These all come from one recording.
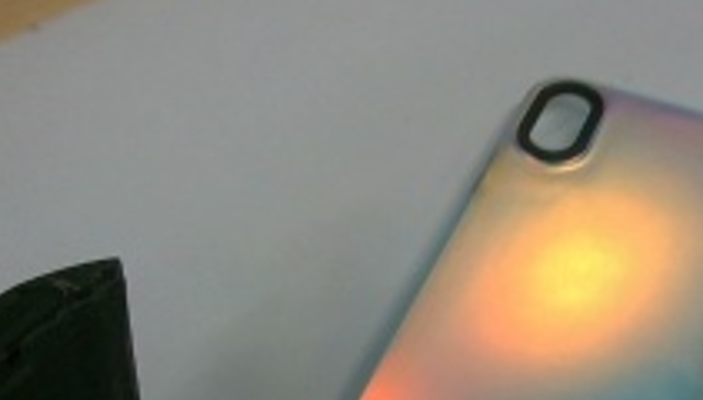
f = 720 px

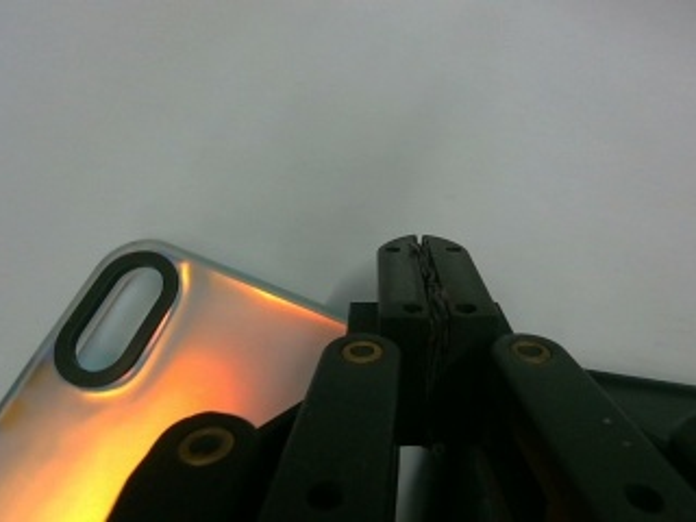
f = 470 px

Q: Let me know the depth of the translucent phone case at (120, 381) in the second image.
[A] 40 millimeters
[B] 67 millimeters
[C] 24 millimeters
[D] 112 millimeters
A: D
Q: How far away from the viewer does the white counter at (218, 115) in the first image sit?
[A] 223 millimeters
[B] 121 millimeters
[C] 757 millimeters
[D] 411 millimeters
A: A
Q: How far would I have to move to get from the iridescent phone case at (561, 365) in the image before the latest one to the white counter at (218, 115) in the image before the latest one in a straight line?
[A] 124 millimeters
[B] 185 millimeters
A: A
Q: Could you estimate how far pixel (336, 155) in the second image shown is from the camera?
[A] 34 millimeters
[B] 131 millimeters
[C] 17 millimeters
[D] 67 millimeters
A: B
